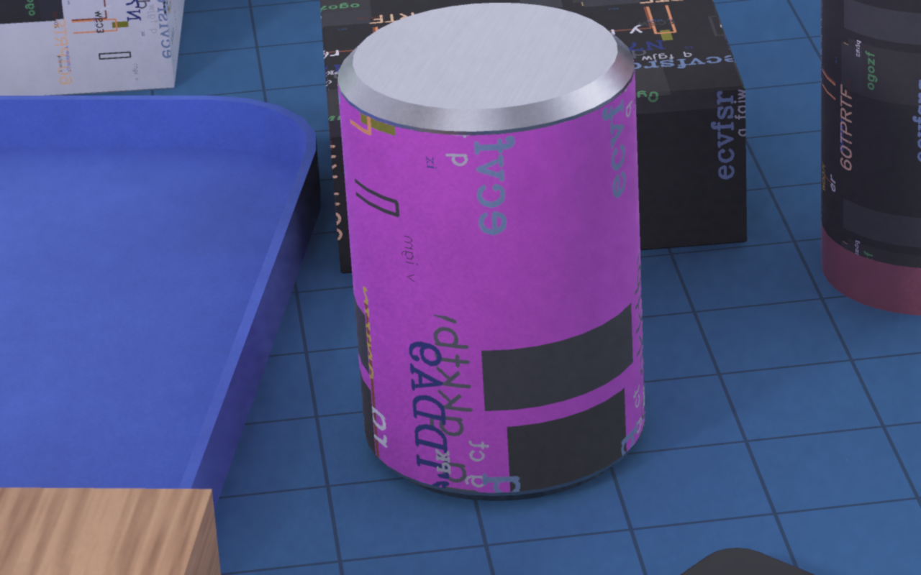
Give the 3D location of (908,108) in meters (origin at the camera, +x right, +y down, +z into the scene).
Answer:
(0.121, -0.049, 0.855)

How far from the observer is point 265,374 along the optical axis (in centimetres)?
87.3

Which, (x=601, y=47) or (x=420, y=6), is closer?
(x=601, y=47)

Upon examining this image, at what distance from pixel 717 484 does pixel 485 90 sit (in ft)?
0.403

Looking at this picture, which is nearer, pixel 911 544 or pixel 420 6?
pixel 911 544

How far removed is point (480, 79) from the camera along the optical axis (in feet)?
2.533

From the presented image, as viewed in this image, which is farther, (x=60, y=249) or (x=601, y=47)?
(x=60, y=249)

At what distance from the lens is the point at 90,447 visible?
2.745ft

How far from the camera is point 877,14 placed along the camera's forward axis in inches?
33.36

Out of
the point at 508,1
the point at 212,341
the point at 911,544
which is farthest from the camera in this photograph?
the point at 508,1

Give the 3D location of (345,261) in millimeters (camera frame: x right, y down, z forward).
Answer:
(-34, -7, 922)

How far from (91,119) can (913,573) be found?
347 mm

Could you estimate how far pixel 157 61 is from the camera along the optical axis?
1.045m

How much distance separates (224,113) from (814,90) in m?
0.191

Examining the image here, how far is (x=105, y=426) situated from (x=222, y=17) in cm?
28.8

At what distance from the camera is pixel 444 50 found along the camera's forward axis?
2.588 ft

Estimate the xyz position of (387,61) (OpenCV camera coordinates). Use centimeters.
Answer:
(-1.8, -5.6, 78.5)

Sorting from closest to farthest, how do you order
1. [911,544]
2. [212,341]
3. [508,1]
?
[911,544] → [212,341] → [508,1]

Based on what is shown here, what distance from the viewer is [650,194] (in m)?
0.919

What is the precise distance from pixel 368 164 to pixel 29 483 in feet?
0.424

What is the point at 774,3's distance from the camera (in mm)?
1087

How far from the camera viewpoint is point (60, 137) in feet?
3.295

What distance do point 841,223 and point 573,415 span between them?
0.130 meters
